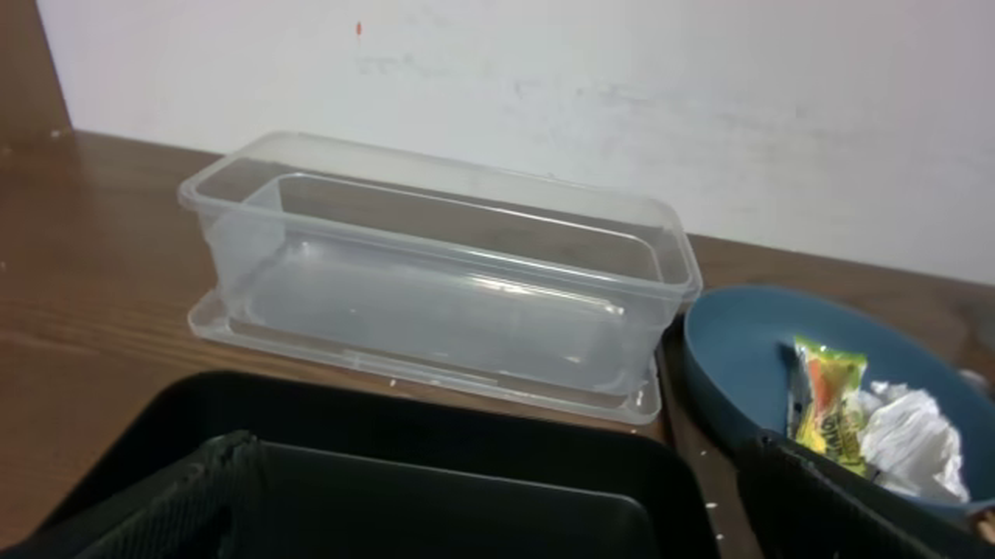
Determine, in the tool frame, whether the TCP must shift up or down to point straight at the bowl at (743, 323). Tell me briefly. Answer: It's down in the gripper's frame.
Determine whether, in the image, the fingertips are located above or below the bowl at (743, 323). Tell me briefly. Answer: In the image, the fingertips are below the bowl at (743, 323).
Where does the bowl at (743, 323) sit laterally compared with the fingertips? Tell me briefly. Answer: 197 mm to the right.
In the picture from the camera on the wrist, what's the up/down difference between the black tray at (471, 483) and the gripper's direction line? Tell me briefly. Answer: Shift 146 mm down to line up.
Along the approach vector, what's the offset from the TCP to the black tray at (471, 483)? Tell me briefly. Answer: 125 mm more.
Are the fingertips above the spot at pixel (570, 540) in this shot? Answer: Yes.
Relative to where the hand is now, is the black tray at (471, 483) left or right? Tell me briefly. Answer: Left for the black tray at (471, 483).
